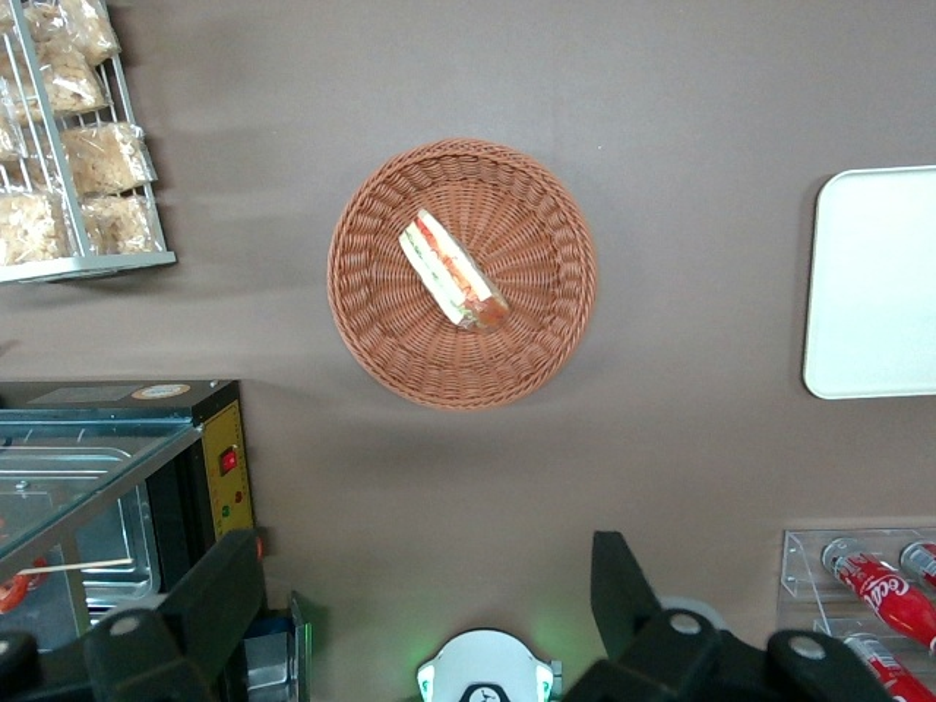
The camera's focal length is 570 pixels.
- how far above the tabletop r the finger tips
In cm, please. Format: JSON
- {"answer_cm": 52.9}
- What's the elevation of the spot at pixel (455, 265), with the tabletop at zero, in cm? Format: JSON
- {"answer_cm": 9.9}
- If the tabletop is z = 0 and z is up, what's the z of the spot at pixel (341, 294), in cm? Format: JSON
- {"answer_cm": 4.7}
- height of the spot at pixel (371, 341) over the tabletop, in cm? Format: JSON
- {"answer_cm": 3.7}
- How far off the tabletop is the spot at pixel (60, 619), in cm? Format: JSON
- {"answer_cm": 26.0}
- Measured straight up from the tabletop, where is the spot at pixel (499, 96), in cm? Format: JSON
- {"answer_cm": 0.0}
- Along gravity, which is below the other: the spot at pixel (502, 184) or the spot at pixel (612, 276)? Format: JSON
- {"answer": "spot at pixel (612, 276)"}
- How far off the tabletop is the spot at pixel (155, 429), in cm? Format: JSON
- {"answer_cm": 12.2}
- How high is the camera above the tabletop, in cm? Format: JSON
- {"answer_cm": 67.6}
